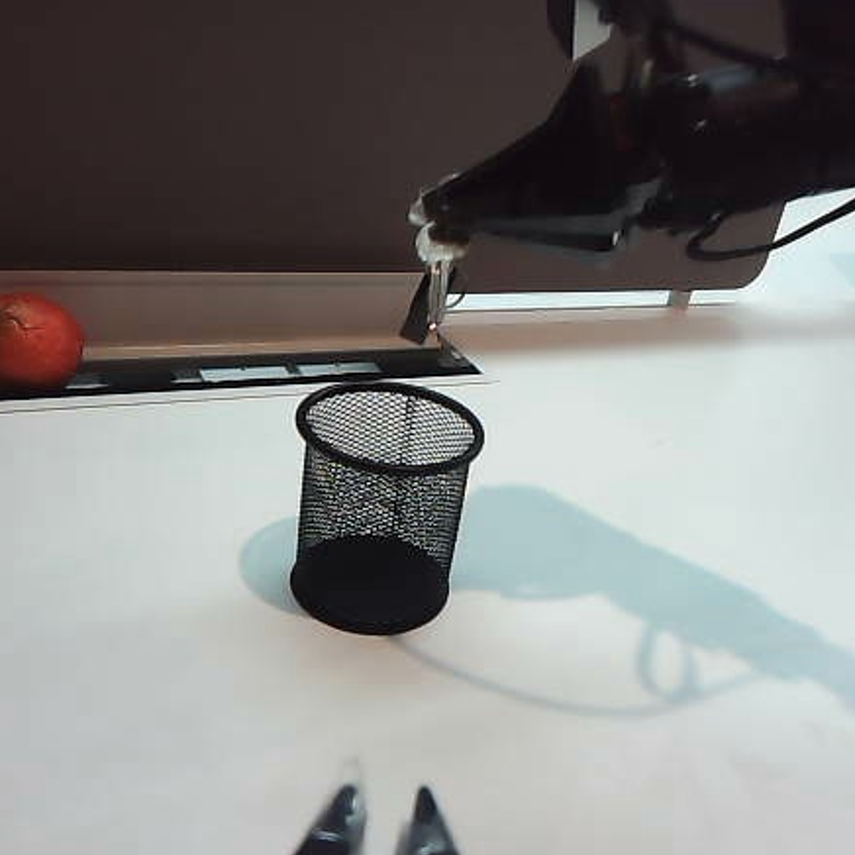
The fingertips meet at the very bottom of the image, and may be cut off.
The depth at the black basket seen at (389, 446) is 47 centimeters.
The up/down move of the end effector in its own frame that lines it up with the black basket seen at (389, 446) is 14 centimeters down.
